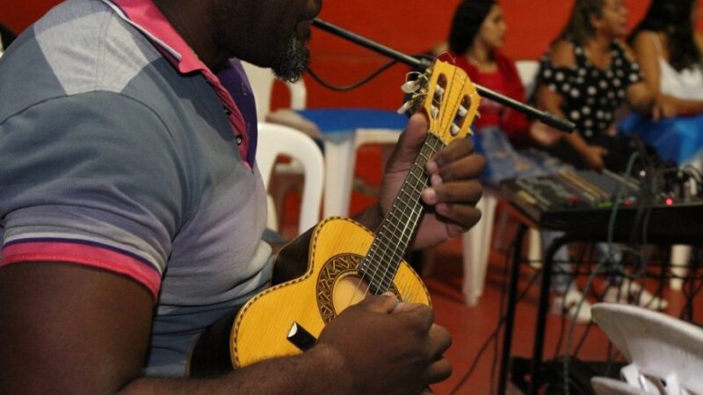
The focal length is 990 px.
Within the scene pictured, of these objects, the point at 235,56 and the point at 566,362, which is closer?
the point at 235,56

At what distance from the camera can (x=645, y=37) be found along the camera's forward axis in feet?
17.7

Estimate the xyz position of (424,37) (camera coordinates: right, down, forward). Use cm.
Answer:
(42, -92, 567)

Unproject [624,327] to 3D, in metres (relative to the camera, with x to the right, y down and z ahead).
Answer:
(0.39, 0.19, 1.40)

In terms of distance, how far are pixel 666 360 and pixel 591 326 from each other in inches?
110

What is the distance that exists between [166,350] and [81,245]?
1.39 feet

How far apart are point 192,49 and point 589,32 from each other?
405 cm

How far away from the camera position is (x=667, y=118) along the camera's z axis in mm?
5121

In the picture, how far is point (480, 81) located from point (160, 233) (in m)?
3.77

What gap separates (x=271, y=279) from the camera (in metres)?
1.58

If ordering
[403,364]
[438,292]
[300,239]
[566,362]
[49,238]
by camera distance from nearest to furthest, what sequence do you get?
[49,238] < [403,364] < [300,239] < [566,362] < [438,292]

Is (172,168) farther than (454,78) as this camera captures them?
No

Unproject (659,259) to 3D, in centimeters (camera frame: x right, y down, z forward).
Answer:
(96, 19, 307)

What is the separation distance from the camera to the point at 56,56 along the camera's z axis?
117 centimetres

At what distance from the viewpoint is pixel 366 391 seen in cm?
127

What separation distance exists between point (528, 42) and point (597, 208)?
3.66m

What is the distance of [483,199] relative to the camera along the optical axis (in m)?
4.51

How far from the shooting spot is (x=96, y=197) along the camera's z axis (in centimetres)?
107

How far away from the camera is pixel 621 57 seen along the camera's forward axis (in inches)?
204

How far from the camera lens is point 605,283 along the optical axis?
4727 mm

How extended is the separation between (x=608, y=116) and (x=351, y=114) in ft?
5.29

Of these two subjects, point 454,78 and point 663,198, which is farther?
point 663,198

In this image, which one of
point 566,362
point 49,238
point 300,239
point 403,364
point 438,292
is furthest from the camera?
point 438,292
